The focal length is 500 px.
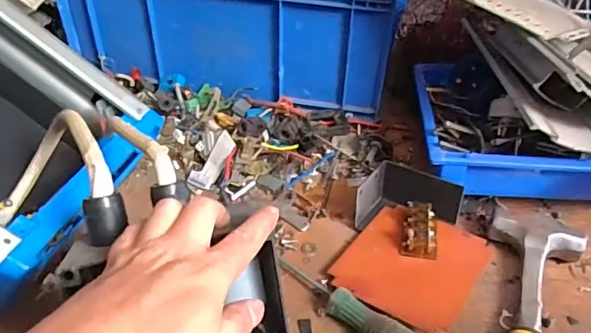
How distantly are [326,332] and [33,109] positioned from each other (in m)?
0.383

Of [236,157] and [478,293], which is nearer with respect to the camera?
[478,293]

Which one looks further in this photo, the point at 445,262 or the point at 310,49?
the point at 310,49

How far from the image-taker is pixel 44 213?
39.6 centimetres

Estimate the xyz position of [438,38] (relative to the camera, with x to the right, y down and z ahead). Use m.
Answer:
(0.200, -0.179, 0.698)

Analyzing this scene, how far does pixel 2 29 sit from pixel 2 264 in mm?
260

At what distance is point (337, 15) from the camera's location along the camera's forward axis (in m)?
0.620

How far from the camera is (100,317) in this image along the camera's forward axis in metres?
0.230

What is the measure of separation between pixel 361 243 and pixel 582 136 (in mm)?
245

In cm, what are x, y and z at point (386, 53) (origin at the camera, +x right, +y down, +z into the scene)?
(11.6, -14.3, 63.6)

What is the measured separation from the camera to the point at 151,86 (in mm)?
737

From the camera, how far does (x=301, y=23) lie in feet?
2.098

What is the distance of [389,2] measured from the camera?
59.4cm

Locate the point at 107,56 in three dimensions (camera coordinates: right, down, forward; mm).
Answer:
(-272, -159, 729)

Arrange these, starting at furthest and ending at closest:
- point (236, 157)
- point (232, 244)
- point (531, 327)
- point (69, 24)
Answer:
point (69, 24), point (236, 157), point (531, 327), point (232, 244)

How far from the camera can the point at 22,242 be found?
0.373 m

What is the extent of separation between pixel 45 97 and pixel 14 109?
0.115 ft

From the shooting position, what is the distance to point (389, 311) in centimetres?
45.8

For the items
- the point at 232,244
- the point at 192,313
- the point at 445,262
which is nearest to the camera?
the point at 192,313

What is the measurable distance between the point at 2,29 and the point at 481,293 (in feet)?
1.764

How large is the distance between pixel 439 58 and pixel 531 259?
323 millimetres

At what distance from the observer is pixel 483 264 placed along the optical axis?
0.501m
